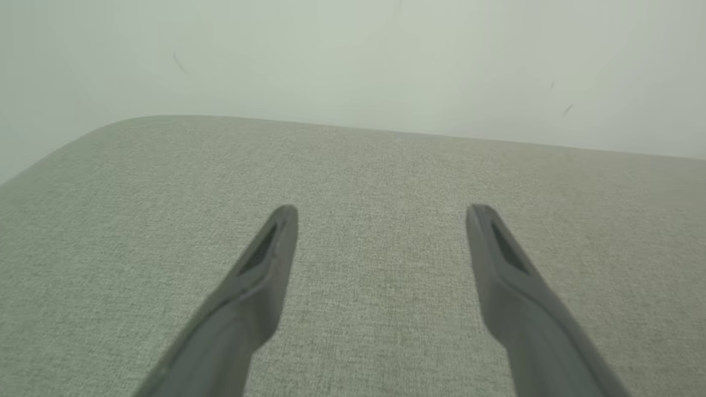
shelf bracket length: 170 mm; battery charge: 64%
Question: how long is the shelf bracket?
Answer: 170 mm

Question: How much distance separates the camera from point (355, 107)? Use a full sentence.
Answer: The distance from the camera to point (355, 107) is 632 mm.

Question: What distance separates point (406, 176) from the camera? Use a full sentence.
Answer: Seen from the camera, point (406, 176) lies at a depth of 363 mm.

Question: Camera-to-point (538, 352) range? Use a full sentence.
Answer: The photo places point (538, 352) at a depth of 66 mm.

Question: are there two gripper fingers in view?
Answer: yes, there are two

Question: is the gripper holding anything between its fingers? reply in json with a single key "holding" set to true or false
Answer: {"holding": false}

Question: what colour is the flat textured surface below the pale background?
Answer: it's a greyish green.

